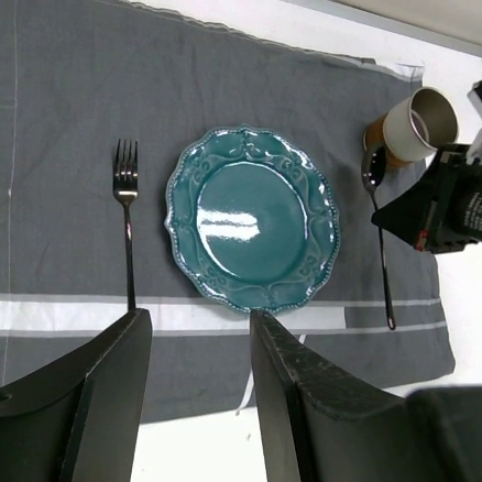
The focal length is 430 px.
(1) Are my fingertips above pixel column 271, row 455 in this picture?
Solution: yes
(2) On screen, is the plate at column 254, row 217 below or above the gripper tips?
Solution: above
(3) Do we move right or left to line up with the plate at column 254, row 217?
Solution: right
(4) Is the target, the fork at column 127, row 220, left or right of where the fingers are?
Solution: left
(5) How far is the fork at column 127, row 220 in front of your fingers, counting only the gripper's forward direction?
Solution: approx. 0.216 meters
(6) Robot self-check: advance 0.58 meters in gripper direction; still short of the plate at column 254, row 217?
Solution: no
